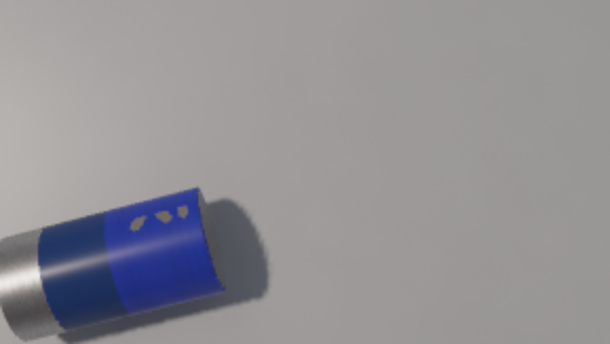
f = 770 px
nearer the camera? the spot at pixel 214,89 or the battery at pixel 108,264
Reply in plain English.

The nearer to the camera, of the spot at pixel 214,89 and the battery at pixel 108,264, is the battery at pixel 108,264.

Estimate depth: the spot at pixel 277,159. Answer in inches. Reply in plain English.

Along the camera's viewing axis, the spot at pixel 277,159 is 7.9 in out.

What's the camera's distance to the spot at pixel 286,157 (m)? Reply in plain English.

The distance between the lens and the spot at pixel 286,157 is 0.200 m.

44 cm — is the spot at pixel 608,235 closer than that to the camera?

yes

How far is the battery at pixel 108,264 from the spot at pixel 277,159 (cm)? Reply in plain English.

From the battery at pixel 108,264 to the spot at pixel 277,159 it is 5.3 cm.

